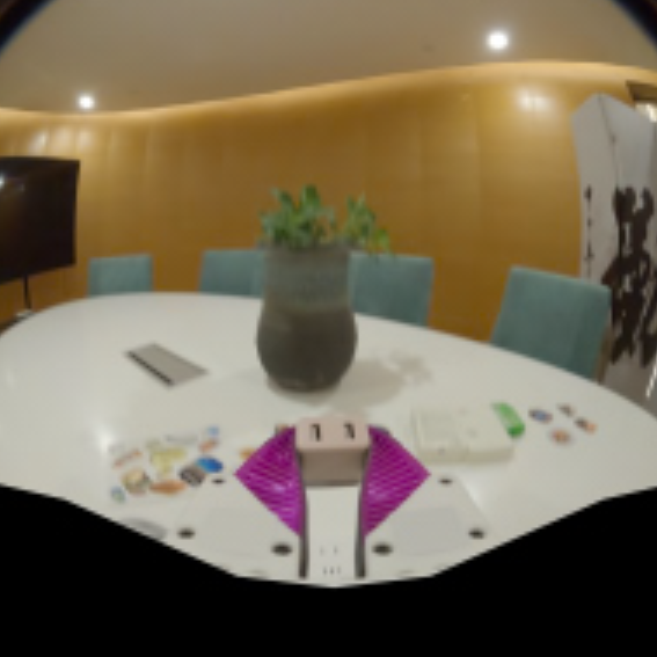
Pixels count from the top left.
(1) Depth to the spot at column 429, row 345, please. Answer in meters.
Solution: Depth: 0.84m.
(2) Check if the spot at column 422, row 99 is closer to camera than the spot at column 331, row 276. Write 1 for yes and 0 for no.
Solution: 0
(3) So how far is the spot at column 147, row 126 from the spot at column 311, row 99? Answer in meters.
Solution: Roughly 1.83m in a straight line.
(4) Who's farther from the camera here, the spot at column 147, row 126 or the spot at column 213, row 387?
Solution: The spot at column 147, row 126, it's more distant.
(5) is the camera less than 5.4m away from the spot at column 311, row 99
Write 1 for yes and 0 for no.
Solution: 1
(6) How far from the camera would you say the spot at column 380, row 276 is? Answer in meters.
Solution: About 1.47m.
